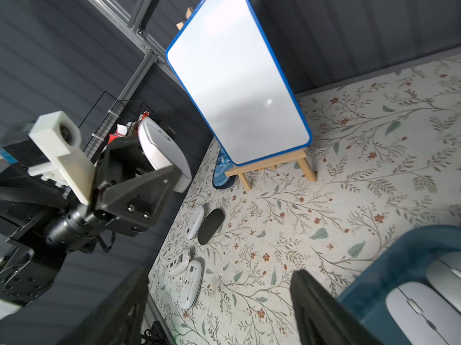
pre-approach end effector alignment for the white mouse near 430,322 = right: 23.2 centimeters / down: 15.1 centimeters
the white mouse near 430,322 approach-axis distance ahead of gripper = 6.1 centimeters
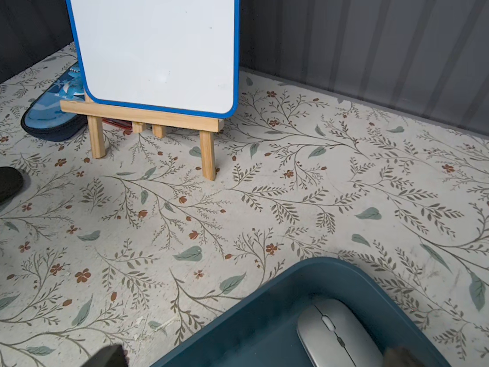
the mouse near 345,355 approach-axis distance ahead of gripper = 10.6 centimeters
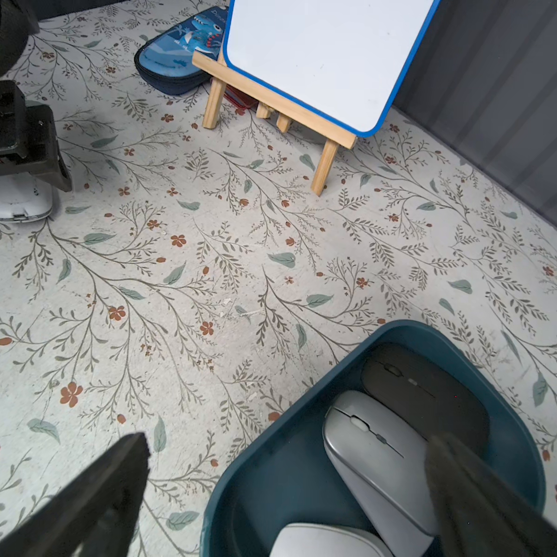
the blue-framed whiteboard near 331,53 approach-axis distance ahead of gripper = 33.3 centimeters
